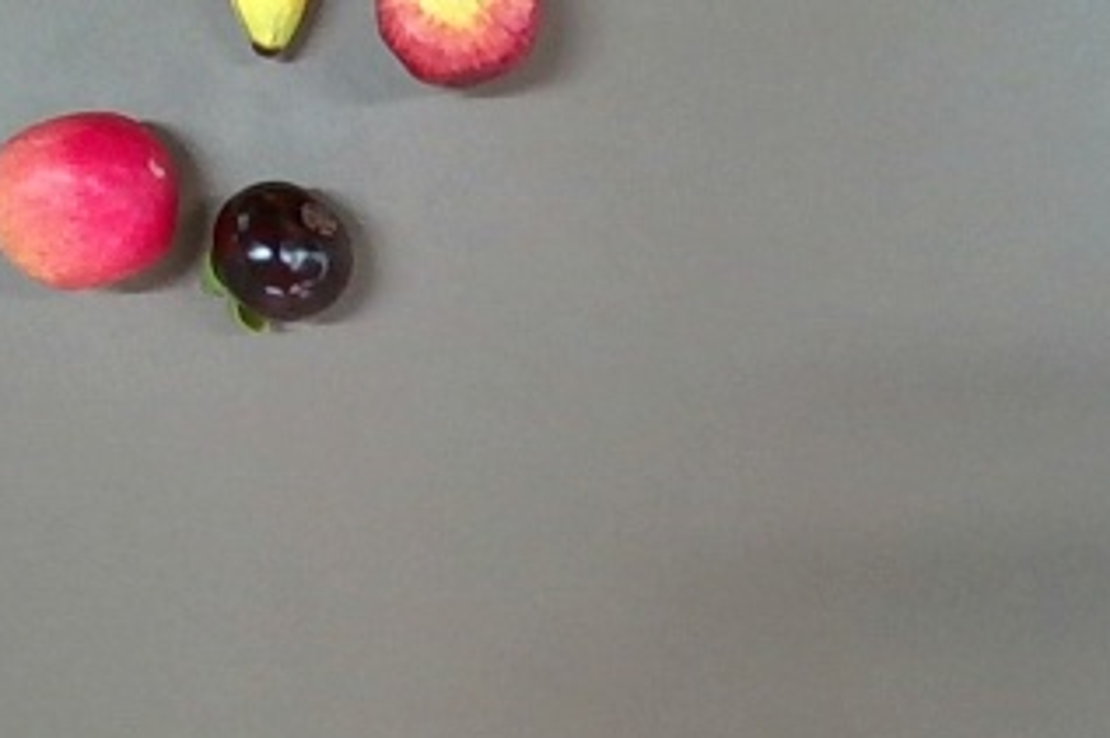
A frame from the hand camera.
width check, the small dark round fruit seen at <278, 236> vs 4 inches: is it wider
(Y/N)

N

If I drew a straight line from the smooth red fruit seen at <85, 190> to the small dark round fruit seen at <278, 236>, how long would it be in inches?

Around 3.1 inches

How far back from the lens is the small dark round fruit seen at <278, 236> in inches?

Around 22.5 inches

